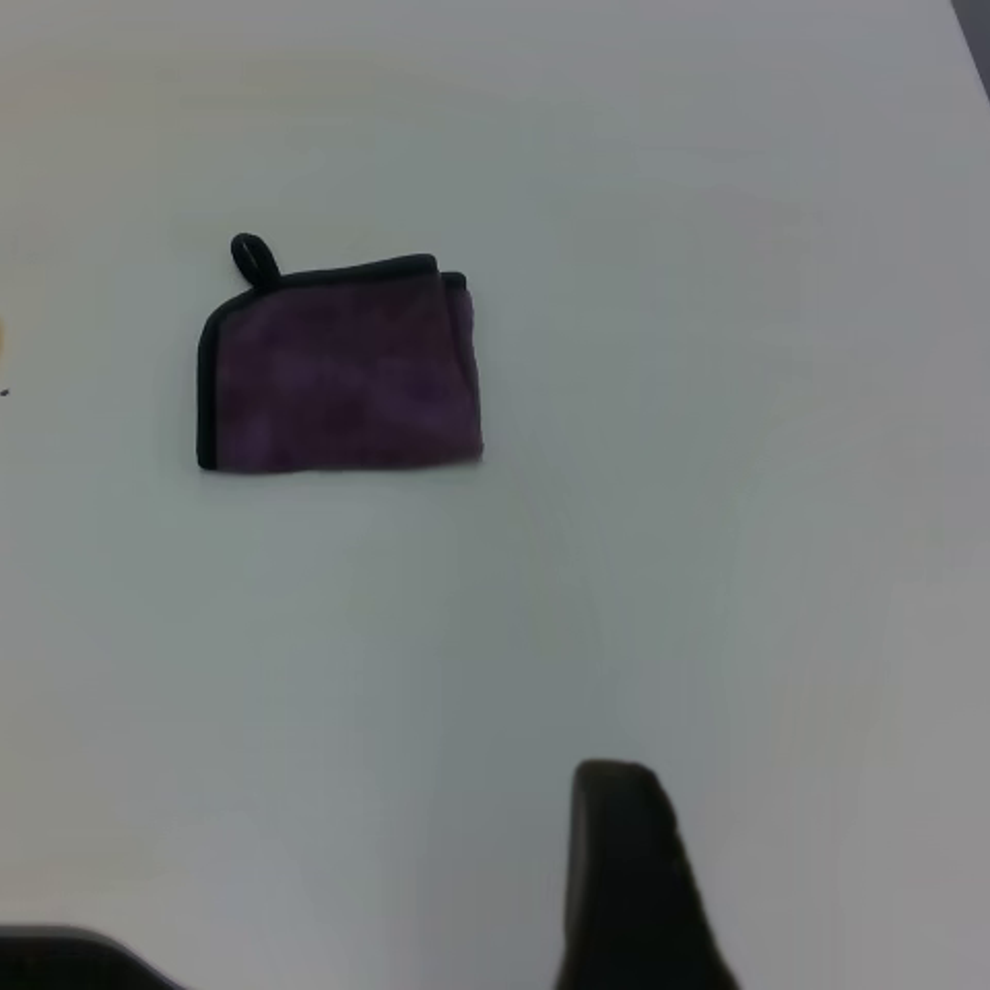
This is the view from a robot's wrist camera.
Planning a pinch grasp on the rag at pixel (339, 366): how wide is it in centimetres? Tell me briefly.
Just about 12.9 centimeters.
